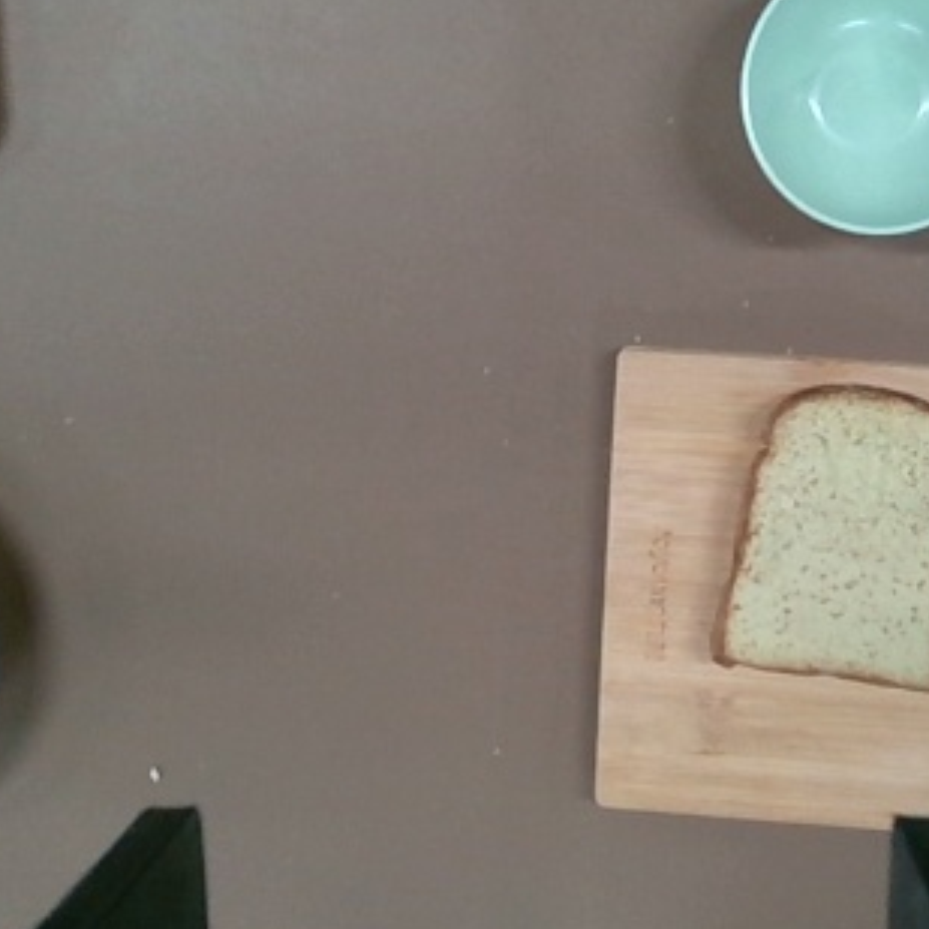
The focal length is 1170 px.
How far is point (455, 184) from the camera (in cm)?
55.9
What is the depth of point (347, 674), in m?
0.610
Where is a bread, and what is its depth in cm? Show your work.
Location: (858, 521)
Edges: (829, 676), (878, 388)
Size in the image = √((878 - 829)² + (676 - 388)²) = 292 px
True size ≈ 14.2 cm
Depth = focal length × true size / size in the image = 1170 × 14.2 / 292 = 56.9 cm
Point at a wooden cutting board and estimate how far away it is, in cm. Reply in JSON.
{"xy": [699, 738], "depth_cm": 59.5}
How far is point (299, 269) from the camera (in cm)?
57.1
